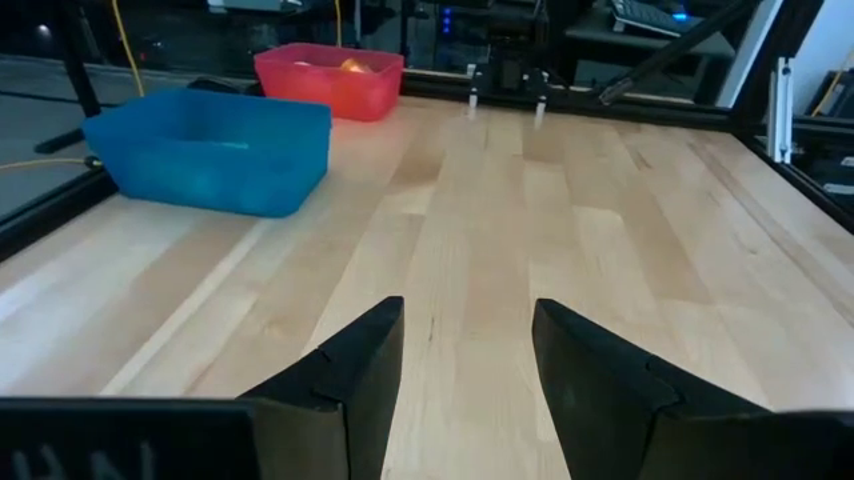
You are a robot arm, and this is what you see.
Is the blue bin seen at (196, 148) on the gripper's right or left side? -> Left.
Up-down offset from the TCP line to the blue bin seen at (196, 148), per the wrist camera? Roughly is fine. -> Up 10 millimeters.
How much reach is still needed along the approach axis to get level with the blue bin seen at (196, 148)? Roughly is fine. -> 255 millimeters.
